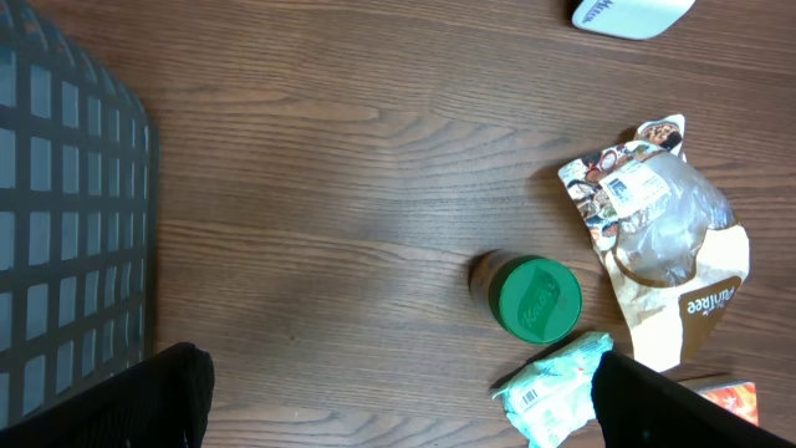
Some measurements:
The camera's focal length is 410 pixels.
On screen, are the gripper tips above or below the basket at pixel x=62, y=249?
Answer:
Below.
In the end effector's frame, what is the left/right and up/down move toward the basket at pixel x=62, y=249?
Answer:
17.8 cm left, 3.2 cm down.
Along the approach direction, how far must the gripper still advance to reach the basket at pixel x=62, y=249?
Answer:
11.3 cm.
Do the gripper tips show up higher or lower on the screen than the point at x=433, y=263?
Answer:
Lower.
